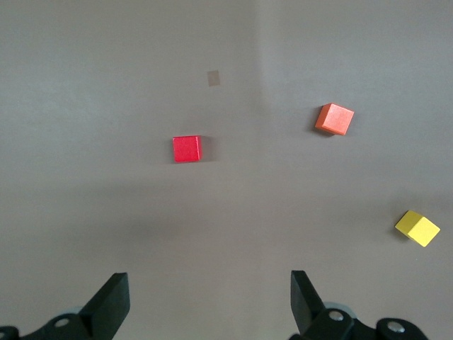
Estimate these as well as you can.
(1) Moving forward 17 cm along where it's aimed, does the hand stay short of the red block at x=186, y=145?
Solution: Yes.
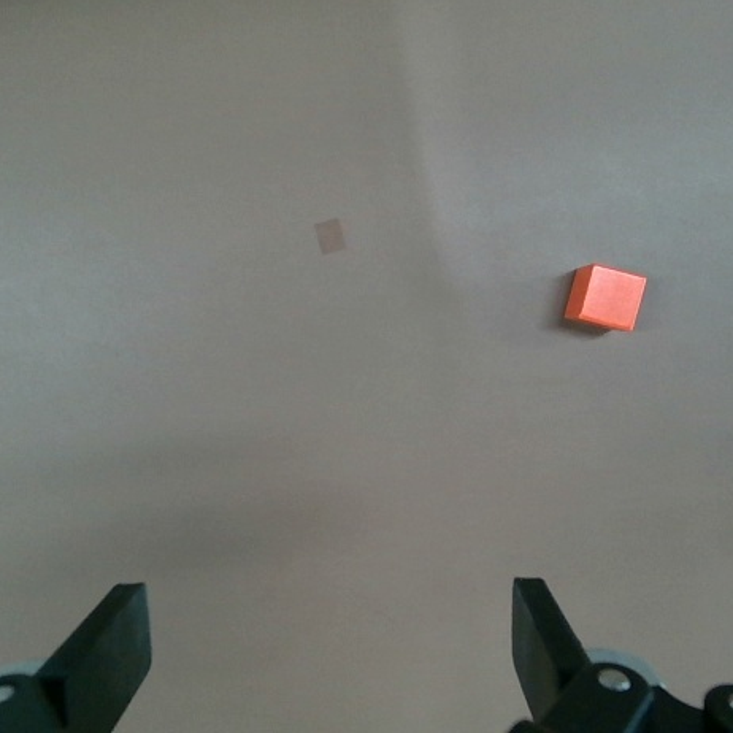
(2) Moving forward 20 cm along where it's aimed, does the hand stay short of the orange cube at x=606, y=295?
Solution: Yes.
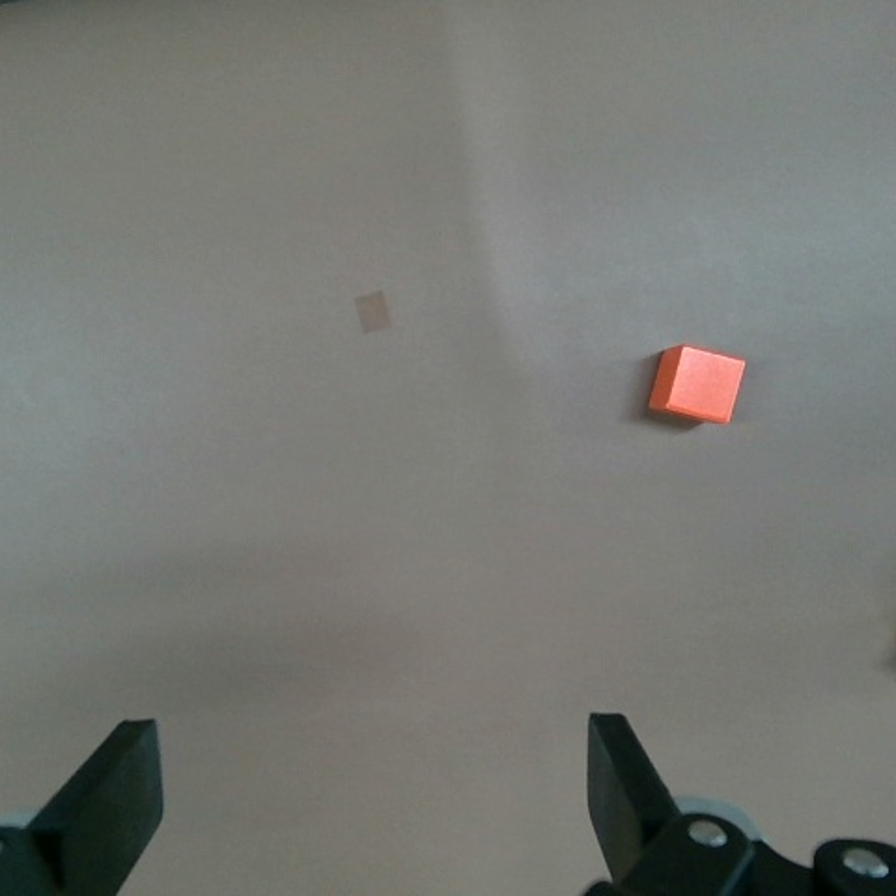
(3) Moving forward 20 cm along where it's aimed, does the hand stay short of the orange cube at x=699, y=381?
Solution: Yes.
